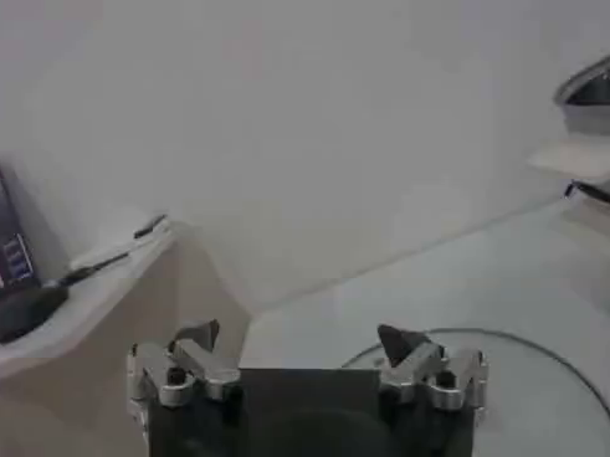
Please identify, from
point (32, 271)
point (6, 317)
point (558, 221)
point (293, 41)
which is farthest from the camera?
point (32, 271)

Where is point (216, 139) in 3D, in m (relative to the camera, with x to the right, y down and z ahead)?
(-0.143, -0.143, 0.655)

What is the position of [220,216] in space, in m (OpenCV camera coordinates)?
(-0.146, -0.020, 0.699)

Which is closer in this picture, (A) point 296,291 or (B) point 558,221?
(B) point 558,221

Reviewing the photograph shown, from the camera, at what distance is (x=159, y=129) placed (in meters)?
0.652

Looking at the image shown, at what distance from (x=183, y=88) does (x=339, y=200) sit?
0.306 metres

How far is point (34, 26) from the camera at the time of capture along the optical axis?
0.606 metres

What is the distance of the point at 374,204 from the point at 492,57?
26.8cm

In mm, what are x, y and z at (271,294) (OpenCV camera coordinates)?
(-62, 121, 746)

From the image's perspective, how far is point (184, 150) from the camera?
663 mm

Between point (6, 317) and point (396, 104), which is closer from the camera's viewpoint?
point (6, 317)

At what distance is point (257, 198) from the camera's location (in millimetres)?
685

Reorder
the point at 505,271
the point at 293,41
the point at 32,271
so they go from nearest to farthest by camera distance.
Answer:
the point at 505,271
the point at 293,41
the point at 32,271

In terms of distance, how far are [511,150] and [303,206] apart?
0.329 metres

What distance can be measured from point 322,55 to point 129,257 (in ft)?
1.353

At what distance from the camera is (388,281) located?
658 mm

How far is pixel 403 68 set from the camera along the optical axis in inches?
23.94

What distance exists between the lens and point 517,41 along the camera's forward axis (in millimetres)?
589

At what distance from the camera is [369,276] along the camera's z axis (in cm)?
70.0

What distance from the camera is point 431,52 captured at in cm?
59.9

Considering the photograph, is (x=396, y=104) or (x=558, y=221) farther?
(x=396, y=104)

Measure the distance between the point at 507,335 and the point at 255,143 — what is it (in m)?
0.439
